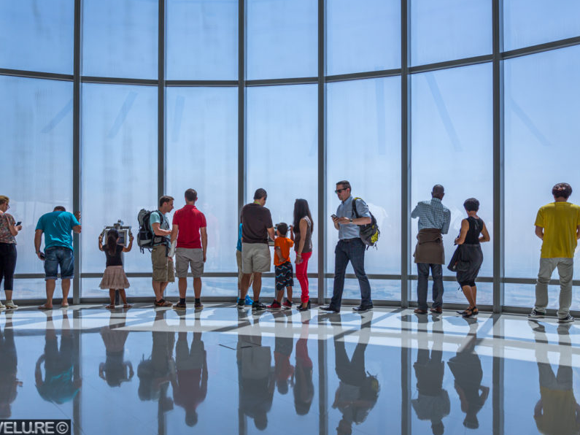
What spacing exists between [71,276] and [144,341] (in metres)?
3.26

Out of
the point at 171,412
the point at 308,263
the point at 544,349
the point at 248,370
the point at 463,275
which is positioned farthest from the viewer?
the point at 308,263

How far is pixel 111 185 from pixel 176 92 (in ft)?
5.89

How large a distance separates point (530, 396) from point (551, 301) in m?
3.93

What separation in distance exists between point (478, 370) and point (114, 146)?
625 centimetres

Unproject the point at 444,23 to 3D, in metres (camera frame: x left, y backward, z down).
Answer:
(-2.23, -6.95, -2.80)

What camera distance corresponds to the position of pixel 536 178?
6.22 m

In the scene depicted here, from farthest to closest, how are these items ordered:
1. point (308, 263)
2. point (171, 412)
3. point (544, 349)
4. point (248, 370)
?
1. point (308, 263)
2. point (544, 349)
3. point (248, 370)
4. point (171, 412)

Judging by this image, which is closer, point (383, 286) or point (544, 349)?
point (544, 349)

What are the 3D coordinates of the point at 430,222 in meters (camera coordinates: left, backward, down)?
(-1.83, -6.23, 0.07)

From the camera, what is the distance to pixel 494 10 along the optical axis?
648 cm

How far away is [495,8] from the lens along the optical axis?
6468mm

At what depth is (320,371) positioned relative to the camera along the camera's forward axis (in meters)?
3.20

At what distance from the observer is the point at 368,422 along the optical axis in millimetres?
2249

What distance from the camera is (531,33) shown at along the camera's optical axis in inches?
249

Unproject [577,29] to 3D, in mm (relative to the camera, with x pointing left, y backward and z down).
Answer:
(-3587, -5994, -2343)

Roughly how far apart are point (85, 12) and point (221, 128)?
274cm

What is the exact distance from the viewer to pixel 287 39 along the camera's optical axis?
7.68 metres

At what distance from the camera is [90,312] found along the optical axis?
6410 mm

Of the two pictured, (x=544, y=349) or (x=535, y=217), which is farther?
(x=535, y=217)

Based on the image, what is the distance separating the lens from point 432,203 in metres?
6.26

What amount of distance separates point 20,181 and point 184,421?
20.5 ft

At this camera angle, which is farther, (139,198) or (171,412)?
(139,198)
